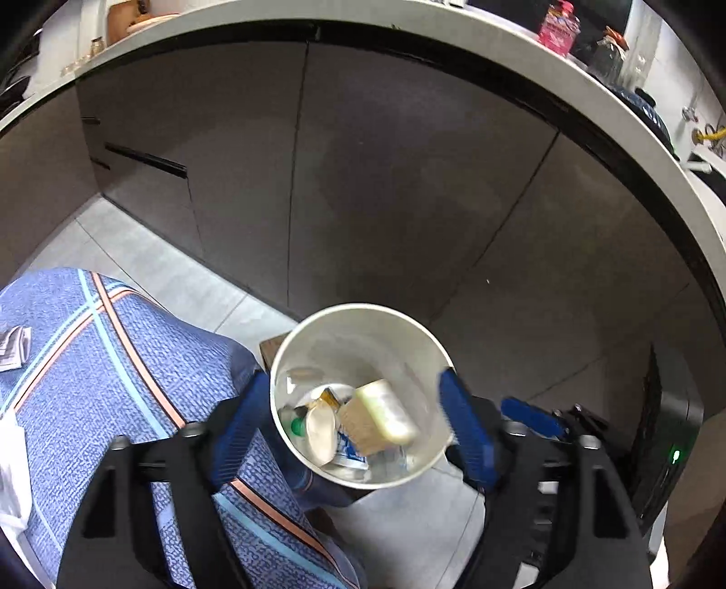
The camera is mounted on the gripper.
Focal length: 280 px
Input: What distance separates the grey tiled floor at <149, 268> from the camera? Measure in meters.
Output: 0.813 metres
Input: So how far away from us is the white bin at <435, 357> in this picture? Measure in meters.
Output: 0.309 metres
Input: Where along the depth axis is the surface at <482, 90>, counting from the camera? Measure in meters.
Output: 0.224 metres
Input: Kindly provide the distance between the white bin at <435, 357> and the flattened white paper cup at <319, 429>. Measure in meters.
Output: 0.172 metres
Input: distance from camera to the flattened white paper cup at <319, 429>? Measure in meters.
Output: 0.331 metres
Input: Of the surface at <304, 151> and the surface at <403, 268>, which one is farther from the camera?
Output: The surface at <403, 268>
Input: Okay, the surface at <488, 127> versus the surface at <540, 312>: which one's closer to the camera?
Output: The surface at <488, 127>
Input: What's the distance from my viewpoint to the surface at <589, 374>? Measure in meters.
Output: 0.427 metres
